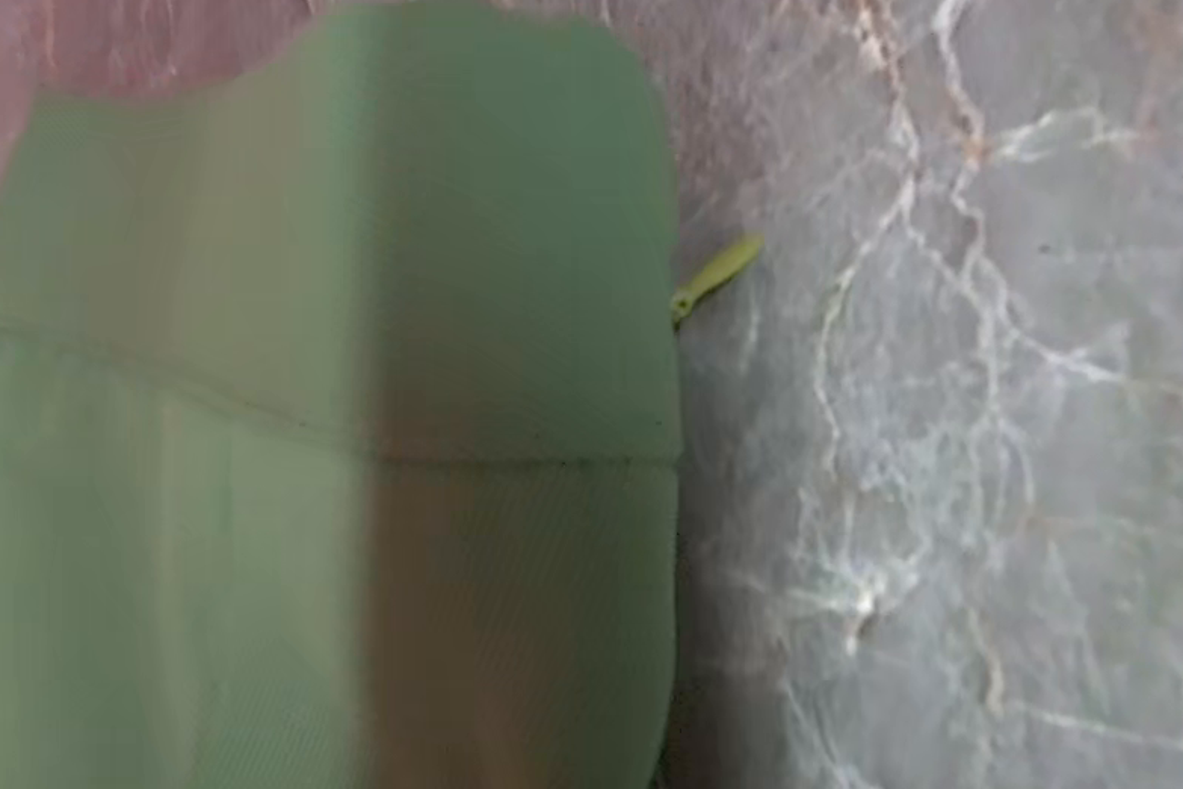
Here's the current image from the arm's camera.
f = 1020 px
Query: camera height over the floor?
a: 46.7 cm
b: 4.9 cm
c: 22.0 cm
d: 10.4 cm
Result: d
